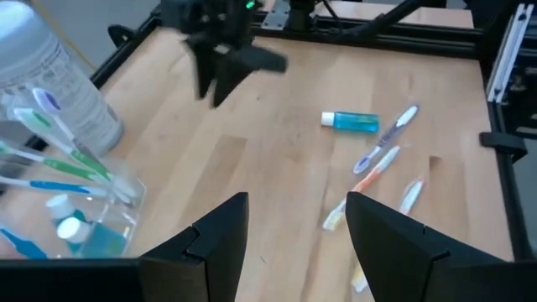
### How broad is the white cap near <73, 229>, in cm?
2.9 centimetres

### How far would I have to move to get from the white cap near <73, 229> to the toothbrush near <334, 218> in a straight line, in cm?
30.3 centimetres

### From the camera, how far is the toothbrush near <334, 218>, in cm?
35.7 centimetres

